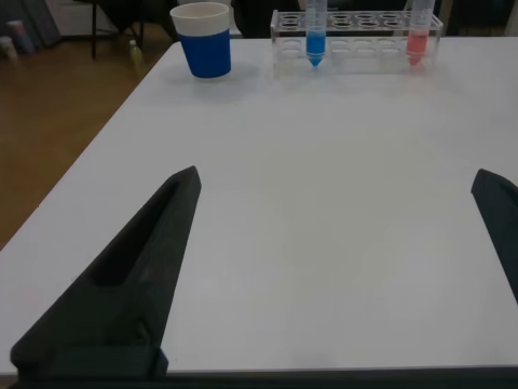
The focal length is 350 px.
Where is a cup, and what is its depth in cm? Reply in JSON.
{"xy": [201, 19], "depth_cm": 43.8}
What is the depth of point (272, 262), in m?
0.267
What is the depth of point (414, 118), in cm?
42.7
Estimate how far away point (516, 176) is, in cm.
34.2
